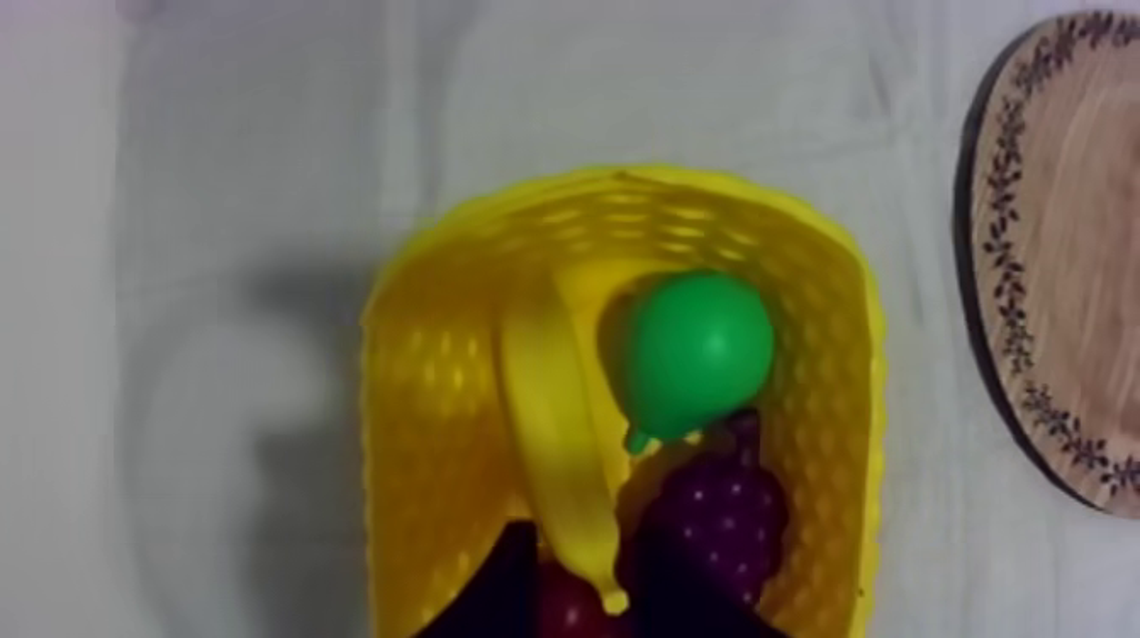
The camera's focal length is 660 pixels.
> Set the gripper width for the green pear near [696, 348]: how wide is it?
7.0 centimetres.
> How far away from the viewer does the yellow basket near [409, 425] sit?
25.6 centimetres.
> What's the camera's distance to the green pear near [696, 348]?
27.4 centimetres.
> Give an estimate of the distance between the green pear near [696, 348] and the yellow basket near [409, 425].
12.2 centimetres.
